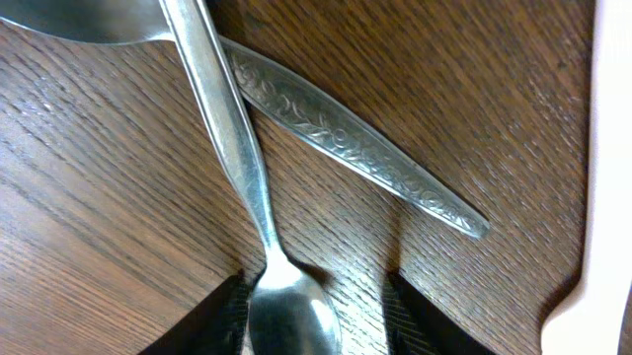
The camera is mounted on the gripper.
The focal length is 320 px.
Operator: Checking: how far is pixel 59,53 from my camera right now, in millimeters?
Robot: approx. 69 mm
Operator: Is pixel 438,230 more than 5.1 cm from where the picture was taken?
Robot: yes
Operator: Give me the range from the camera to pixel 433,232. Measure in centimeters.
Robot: approx. 8.7 cm
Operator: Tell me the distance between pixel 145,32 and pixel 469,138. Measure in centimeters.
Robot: approx. 7.6 cm
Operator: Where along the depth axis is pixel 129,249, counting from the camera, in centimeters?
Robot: approx. 9.2 cm
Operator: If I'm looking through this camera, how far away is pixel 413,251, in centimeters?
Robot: approx. 9.0 cm
